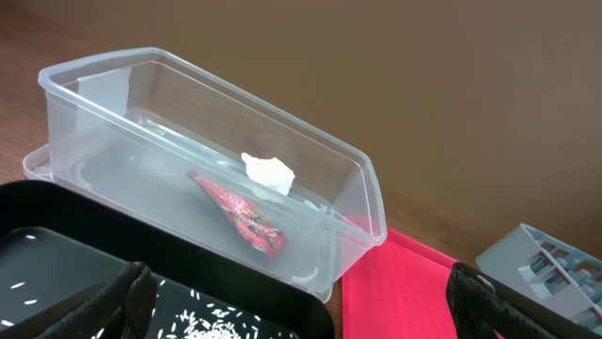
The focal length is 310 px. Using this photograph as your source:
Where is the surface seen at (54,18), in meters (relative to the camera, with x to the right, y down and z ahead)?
(-0.450, -0.275, 0.548)

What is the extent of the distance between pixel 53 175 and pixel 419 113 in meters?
0.561

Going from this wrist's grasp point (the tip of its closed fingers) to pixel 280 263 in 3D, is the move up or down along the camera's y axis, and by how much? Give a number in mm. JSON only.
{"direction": "down", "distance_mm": 55}

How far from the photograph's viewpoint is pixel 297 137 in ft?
1.345

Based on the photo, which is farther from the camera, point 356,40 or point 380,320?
point 356,40

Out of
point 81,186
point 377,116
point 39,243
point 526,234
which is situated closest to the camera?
point 39,243

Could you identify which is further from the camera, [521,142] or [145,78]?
[521,142]

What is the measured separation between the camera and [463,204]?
67.7 cm

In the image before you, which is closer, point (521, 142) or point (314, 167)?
point (314, 167)

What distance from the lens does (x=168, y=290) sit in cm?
24.8

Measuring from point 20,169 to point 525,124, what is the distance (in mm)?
761

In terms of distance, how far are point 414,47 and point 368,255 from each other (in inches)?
14.51

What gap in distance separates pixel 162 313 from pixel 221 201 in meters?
0.096

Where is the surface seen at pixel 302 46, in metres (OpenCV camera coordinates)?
(0.000, -0.221, 0.545)

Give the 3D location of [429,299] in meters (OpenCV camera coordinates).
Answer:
(0.165, 0.168, 0.394)

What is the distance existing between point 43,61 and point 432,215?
71.2 centimetres

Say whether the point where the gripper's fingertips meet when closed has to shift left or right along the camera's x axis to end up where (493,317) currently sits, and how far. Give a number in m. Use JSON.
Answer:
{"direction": "right", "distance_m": 0.047}

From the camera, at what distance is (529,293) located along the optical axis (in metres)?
0.446

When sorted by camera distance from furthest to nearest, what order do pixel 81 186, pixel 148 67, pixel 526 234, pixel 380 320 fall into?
1. pixel 526 234
2. pixel 148 67
3. pixel 380 320
4. pixel 81 186

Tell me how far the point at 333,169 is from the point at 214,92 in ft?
0.617

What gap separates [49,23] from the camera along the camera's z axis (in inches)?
20.95

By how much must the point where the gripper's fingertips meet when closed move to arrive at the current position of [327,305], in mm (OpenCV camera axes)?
(27, 105, 218)

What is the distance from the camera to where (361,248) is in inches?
10.51

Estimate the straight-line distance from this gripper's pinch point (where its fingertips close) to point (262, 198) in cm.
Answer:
15.6

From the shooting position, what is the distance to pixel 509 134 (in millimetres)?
596

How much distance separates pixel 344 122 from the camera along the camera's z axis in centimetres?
60.6

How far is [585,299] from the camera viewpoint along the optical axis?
38.4 cm
